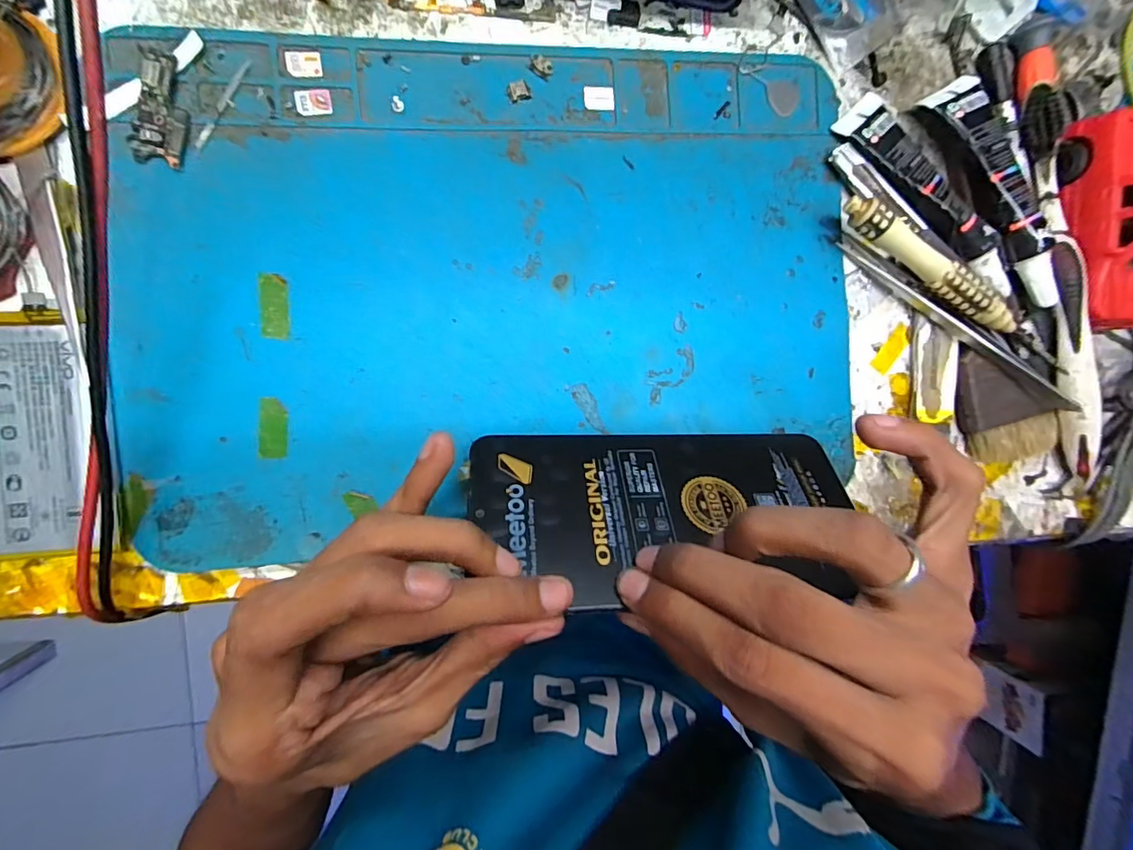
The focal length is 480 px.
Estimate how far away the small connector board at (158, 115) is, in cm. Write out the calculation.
Opposite edges: (174, 49), (156, 159)
Real span ≈ 4.0 cm
Apparent span = √((174 − 156)² + (159 − 49)²) = 111 px
Depth = focal length × real span / apparent span = 480 × 4.0 / 111 = 17.3 cm
